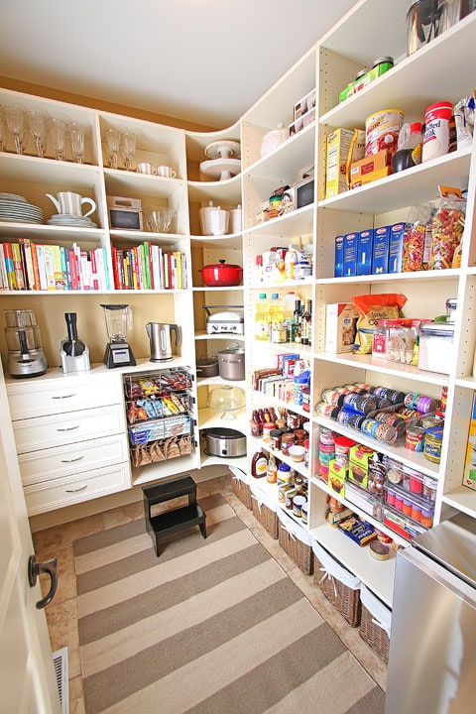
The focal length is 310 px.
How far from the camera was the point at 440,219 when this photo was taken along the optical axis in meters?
0.99

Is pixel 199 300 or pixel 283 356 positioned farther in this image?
pixel 199 300

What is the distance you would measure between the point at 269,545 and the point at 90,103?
2.91 meters

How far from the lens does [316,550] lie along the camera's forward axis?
1.58 metres

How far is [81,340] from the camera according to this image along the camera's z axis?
199 cm

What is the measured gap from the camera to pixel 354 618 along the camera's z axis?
1.40 metres

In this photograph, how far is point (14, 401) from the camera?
1.69 meters

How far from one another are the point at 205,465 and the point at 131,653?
3.68 feet

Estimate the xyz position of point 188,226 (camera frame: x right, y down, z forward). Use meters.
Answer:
(-0.32, -0.85, 2.05)

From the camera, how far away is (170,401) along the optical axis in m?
2.20

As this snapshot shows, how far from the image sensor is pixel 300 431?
1875 millimetres

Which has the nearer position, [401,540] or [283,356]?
[401,540]

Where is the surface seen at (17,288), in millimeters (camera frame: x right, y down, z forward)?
(-1188, -371, 1690)

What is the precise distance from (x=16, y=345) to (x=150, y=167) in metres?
1.33

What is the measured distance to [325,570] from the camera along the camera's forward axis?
4.99ft

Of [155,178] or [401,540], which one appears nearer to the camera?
[401,540]

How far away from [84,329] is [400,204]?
1.96m

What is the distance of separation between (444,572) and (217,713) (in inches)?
39.5

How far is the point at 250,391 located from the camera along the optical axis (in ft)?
6.89

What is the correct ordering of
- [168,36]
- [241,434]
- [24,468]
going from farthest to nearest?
[241,434], [24,468], [168,36]

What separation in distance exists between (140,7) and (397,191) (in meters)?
1.35

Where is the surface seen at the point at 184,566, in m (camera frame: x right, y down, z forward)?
(-0.30, 1.17, 1.75)

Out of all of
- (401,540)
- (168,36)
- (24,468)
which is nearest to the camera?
(401,540)
